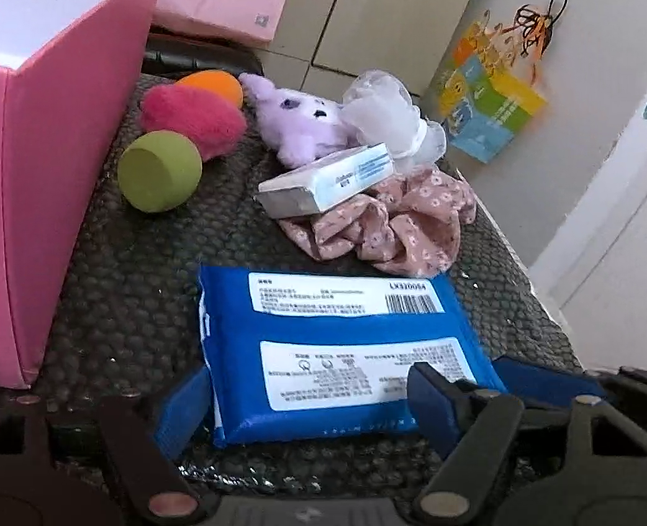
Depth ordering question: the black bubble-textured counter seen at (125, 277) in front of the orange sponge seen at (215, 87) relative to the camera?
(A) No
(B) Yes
B

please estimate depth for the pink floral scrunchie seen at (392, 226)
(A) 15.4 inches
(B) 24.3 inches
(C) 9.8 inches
C

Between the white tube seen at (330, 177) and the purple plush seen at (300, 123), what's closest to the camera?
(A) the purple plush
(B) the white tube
B

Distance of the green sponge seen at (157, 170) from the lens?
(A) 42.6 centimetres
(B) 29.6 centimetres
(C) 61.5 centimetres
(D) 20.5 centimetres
D

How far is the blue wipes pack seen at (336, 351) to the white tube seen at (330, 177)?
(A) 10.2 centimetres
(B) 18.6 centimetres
A

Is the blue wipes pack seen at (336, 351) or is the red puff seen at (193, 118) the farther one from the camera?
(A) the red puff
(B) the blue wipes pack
A

